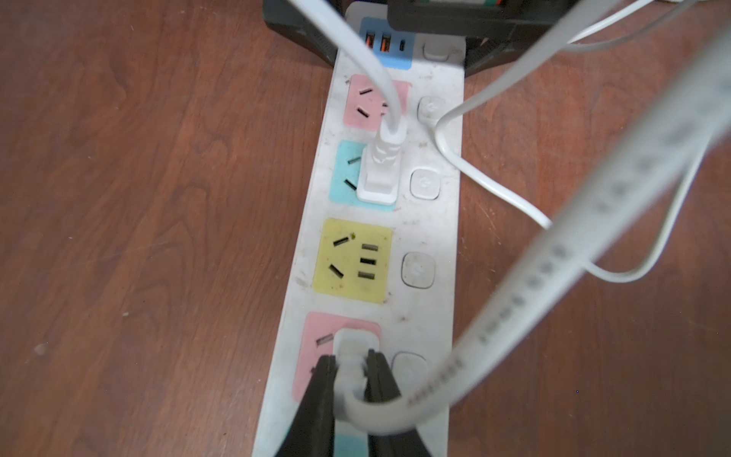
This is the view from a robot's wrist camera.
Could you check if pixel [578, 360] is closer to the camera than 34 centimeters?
Yes
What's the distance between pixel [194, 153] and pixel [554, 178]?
About 23.6 centimeters
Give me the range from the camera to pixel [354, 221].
About 13.2 centimeters
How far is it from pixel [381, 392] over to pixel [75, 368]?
About 16.7 centimeters
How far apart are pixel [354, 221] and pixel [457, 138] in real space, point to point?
About 7.9 centimeters
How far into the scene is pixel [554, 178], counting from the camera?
About 16.7 centimeters
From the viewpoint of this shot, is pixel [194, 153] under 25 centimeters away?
Yes
